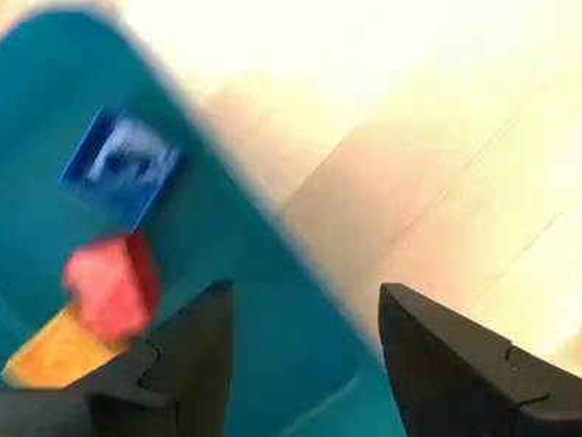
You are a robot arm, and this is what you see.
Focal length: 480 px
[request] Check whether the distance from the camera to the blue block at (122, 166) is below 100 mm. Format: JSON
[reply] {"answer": false}
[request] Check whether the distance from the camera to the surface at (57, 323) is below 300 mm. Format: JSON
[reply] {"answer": true}
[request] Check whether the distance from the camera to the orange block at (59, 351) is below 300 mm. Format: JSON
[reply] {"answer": true}
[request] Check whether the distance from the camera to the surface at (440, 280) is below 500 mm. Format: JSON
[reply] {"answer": true}
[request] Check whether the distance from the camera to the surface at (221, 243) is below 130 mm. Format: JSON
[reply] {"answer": false}
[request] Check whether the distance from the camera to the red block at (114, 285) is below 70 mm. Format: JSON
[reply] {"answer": false}
